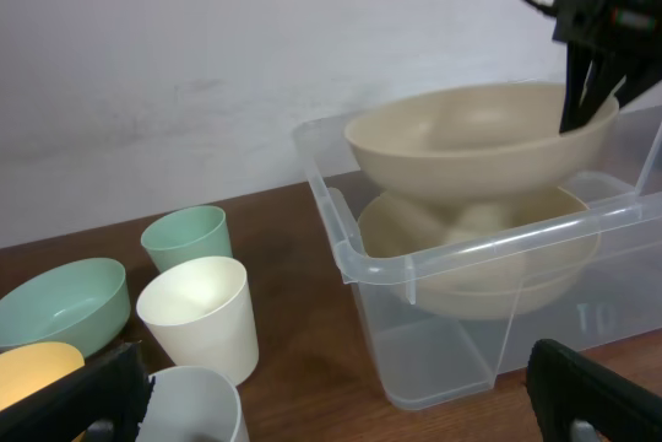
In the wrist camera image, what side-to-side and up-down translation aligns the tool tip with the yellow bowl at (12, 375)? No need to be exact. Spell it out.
Left: twenty-five centimetres / down: seventeen centimetres.

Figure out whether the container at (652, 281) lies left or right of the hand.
Right.

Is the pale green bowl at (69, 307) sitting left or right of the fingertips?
Left.

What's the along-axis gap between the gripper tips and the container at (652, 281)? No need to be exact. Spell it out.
Fourteen centimetres.

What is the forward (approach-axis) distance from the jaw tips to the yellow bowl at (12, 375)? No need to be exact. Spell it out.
Fifteen centimetres.

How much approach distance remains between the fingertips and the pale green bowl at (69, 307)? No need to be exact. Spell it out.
Twenty-six centimetres.

